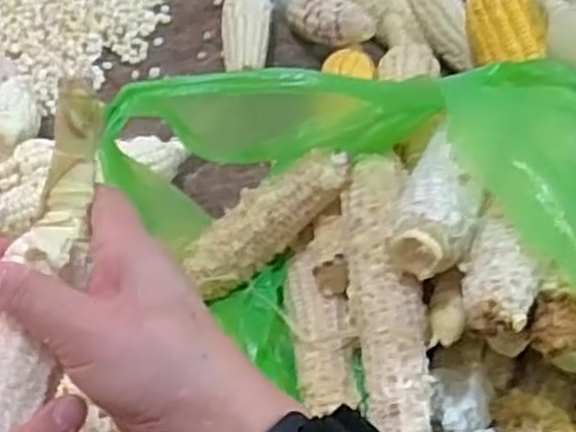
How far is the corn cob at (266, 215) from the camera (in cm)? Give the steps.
Edge pixels: (201, 295), (344, 152)
Real size ~ 11.5 cm
Apparent size = sqrt((344 - 201)**2 + (295 - 152)**2) = 202 px
Focal length ~ 780 px
Depth = focal length * real size / apparent size = 780 * 11.5 / 202 = 44.4 cm
